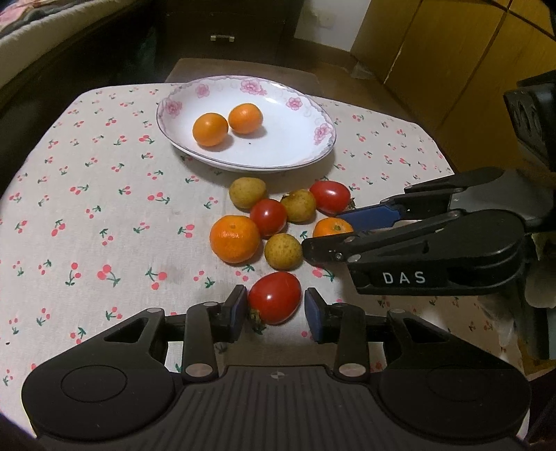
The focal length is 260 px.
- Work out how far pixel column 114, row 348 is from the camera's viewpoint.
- 2.5 in
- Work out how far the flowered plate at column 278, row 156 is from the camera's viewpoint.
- 9.9 in
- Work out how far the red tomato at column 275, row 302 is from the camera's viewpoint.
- 5.6 in
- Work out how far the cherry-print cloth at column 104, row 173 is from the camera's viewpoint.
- 7.8 in
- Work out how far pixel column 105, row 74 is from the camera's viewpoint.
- 16.6 in
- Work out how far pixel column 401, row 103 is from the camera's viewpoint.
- 35.3 in
